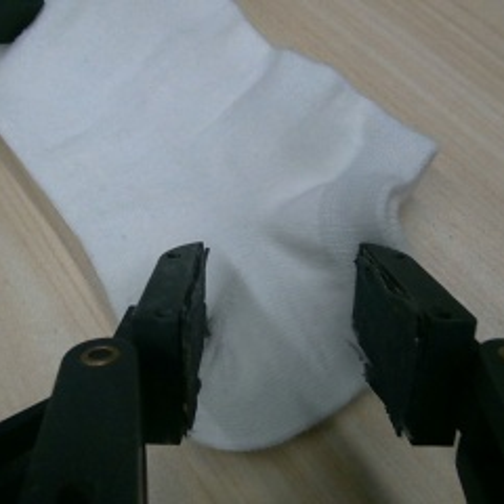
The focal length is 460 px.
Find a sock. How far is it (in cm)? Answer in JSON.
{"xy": [190, 137], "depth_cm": 12.3}
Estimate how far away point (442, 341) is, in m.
0.068
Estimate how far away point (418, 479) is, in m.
0.103
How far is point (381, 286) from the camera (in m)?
0.083
